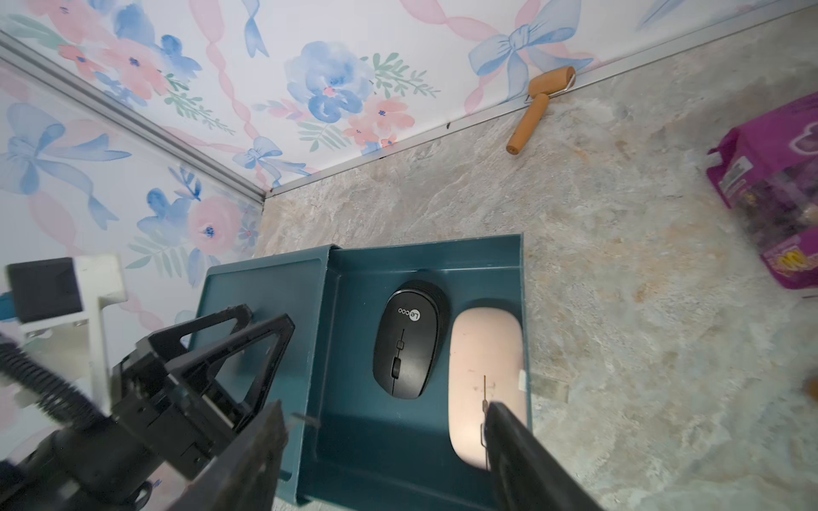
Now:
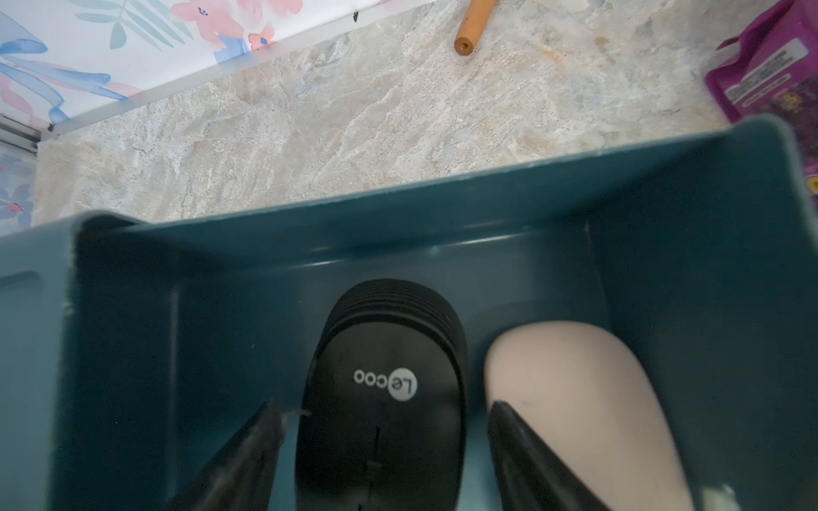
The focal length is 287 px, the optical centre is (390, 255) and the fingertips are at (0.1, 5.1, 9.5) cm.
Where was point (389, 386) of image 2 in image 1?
[409, 315]
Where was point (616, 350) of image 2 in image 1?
[509, 321]
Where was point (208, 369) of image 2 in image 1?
[345, 313]
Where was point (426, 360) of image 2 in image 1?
[424, 308]
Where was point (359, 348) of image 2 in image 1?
[401, 300]
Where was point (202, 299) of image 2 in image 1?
[346, 284]
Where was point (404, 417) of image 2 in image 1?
[414, 326]
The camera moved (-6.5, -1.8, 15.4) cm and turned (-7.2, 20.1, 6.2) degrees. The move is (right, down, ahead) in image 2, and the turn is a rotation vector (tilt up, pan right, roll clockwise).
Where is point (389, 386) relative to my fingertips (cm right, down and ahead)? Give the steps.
In image 1: (409, 315)
Lens distortion: small
Without the rotation = (409, 315) rotated by (7.2, -20.1, -6.2) degrees = (311, 282)
Parallax in y = 282 - 386 = -104 px
Pixels from centre = 282 - 255 = 27 px
Depth = (focal length * move down - pixels from centre * move ahead) / parallax = (287 * (-1.8) - 27 * 15.4) / (-104) = (-516.6 - 415.8) / (-104) = -932.4 / (-104) = 9.0 cm
Right of the camera ≈ -0.1 cm
Down from the camera ≈ 3.8 cm
From the fingertips = (right, down, depth) - fingertips = (-0.1, 3.8, 9.0) - (0.1, 5.1, 9.5) = (-0.2, -1.3, -0.5) cm
Between the fingers? maybe
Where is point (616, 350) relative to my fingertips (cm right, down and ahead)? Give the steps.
In image 1: (509, 321)
Lens distortion: small
Without the rotation = (509, 321) rotated by (7.2, -20.1, -6.2) degrees = (405, 273)
Parallax in x = 405 - 616 = -211 px
Pixels from centre = 405 - 390 = 15 px
Depth = (focal length * move right - pixels from centre * move ahead) / parallax = (287 * (-6.5) - 15 * 15.4) / (-211) = (-1865.5 - 231) / (-211) = -2096.5 / (-211) = 9.9 cm
Right of the camera ≈ 7.9 cm
Down from the camera ≈ 3.1 cm
From the fingertips = (right, down, depth) - fingertips = (7.9, 3.1, 9.9) - (0.1, 5.1, 9.5) = (7.8, -2.0, 0.4) cm
Between the fingers? no
